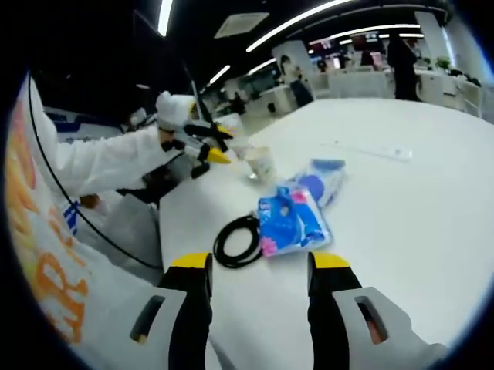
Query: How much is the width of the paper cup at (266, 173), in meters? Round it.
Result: Approximately 0.06 m.
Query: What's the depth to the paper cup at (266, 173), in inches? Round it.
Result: Approximately 16 in.
